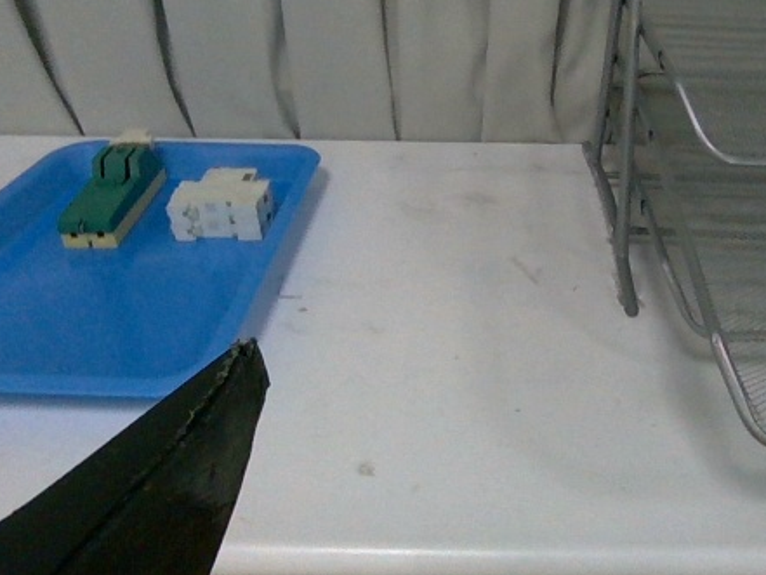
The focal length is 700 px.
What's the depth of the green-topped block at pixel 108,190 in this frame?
58 cm
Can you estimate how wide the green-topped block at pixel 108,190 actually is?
5 cm
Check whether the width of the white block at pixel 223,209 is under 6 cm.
No
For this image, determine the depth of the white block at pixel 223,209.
56 cm
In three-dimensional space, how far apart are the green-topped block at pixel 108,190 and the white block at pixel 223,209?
11 cm
